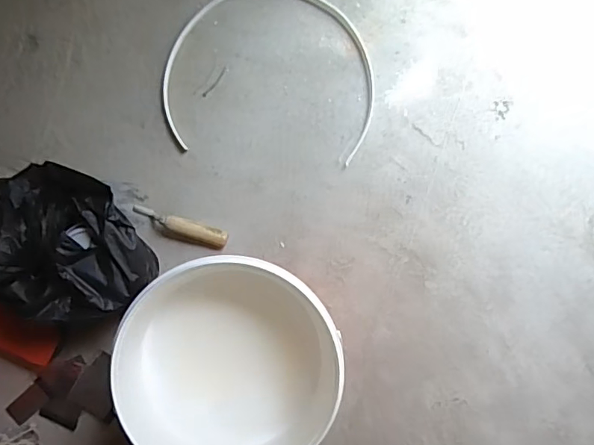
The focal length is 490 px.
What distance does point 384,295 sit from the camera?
101.9 centimetres

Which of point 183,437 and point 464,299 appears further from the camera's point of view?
point 464,299

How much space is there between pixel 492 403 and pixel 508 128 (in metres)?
0.58

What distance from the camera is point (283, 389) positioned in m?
0.76

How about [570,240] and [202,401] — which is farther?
[570,240]

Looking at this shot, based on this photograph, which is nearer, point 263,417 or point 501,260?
point 263,417

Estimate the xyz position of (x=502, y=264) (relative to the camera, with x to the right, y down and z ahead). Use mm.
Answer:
(430, 96, 1050)

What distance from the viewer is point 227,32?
1.05 metres

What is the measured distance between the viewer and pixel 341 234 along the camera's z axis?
1030 millimetres

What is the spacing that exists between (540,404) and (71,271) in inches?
38.85

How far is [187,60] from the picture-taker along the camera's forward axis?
1.03 meters

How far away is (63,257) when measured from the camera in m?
0.80

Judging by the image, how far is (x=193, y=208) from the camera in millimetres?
1006

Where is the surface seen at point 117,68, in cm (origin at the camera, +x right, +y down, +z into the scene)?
(-36.4, -30.2, 102.3)

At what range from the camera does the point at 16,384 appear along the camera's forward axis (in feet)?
3.22

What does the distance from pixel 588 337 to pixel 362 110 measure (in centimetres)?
68.6

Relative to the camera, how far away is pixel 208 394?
760 mm

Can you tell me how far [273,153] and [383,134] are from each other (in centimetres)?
22.9

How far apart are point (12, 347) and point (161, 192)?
0.44 metres

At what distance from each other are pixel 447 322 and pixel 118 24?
2.967ft

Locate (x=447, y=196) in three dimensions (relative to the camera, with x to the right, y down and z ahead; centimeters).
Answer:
(31.1, -4.6, 105.2)
